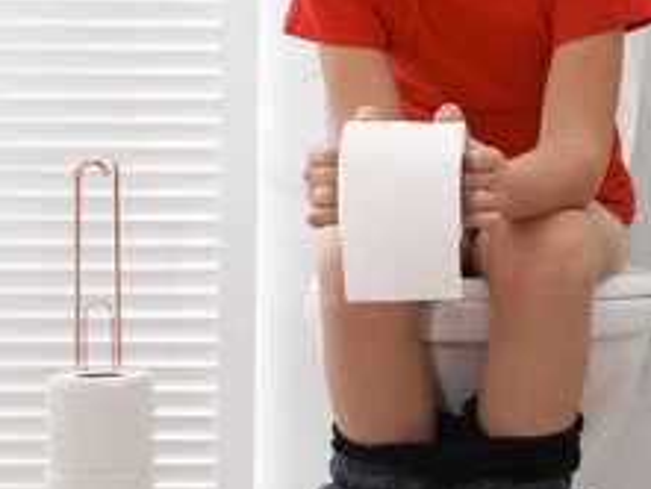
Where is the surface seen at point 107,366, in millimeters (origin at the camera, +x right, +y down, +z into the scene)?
(-252, 142, 2399)

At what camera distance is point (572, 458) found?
183cm

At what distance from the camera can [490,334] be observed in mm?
1816

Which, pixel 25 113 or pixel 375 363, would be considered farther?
pixel 25 113

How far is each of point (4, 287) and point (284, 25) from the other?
1.53ft

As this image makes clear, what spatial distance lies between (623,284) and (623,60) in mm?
291

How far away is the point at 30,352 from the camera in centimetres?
240

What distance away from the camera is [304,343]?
2408 mm

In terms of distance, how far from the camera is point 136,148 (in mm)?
2394

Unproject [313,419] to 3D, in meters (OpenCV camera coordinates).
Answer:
(-0.01, 0.21, 2.40)

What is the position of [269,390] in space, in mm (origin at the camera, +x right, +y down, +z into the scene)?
(-65, 172, 2417)

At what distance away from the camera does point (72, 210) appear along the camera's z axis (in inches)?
94.6

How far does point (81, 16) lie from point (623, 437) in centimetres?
80

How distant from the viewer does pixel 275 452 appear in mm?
2416

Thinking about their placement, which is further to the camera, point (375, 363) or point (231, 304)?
point (231, 304)

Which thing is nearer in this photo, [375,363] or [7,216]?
[375,363]

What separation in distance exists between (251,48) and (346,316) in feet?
2.07

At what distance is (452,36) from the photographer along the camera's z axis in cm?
207

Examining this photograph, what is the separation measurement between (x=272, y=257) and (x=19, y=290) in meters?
0.29

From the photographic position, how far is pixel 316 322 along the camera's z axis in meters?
1.94

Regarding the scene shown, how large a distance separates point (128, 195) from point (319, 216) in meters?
0.65
